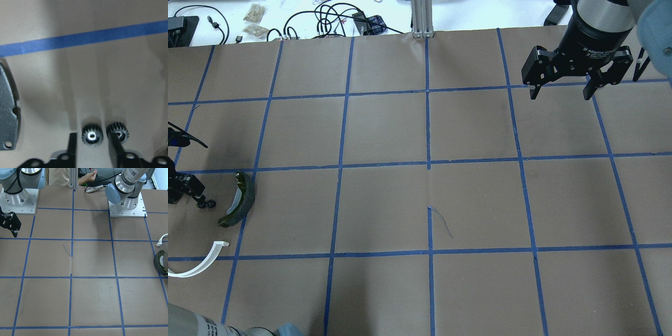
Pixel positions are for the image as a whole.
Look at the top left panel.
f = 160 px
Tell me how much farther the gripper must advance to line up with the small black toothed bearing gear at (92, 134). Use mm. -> ~7mm.
